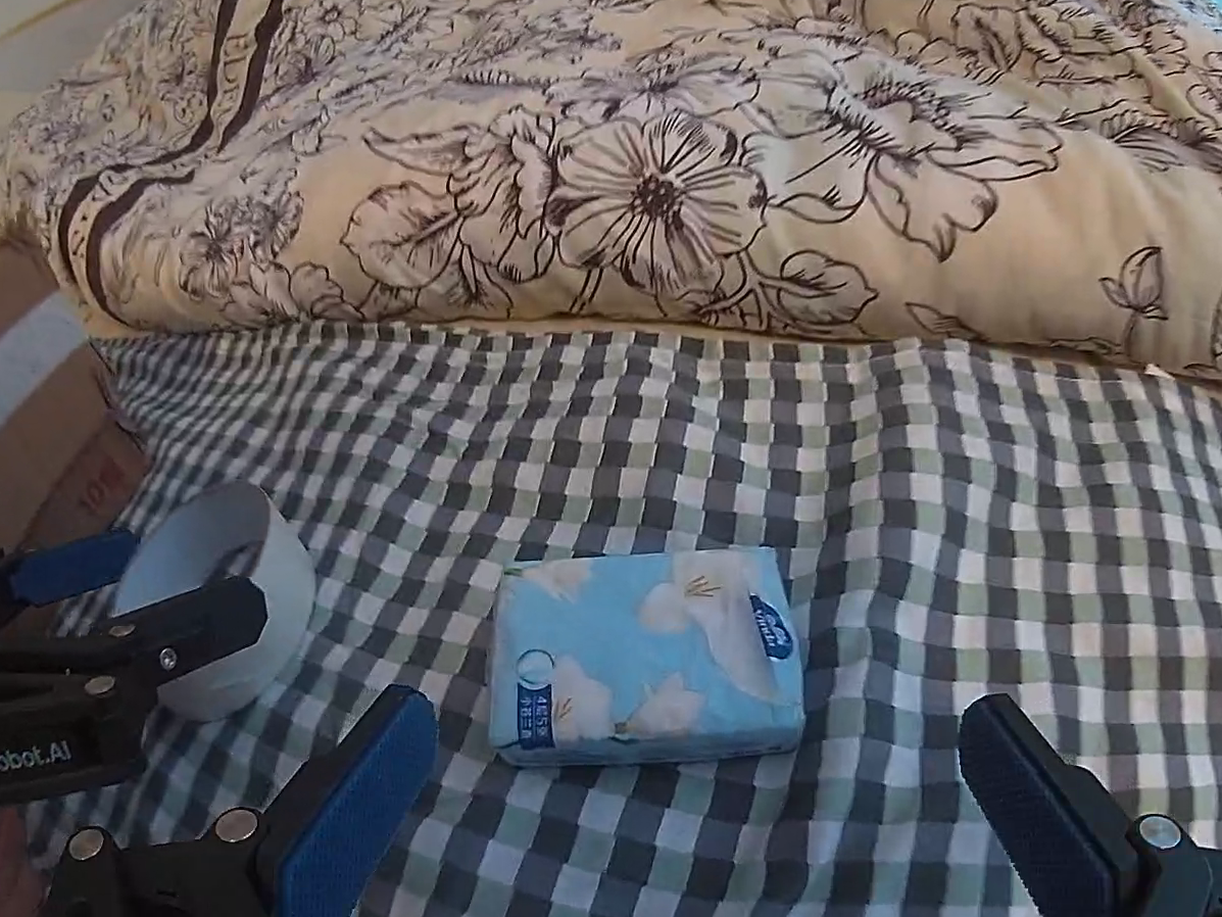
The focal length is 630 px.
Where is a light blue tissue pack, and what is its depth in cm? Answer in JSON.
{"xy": [641, 657], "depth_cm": 14.4}
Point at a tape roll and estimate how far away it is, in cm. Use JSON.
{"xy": [228, 528], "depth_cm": 18.8}
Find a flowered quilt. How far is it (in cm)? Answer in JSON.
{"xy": [732, 95], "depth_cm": 23.1}
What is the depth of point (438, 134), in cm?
24.1
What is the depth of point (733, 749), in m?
0.138
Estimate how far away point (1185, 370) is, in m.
0.201
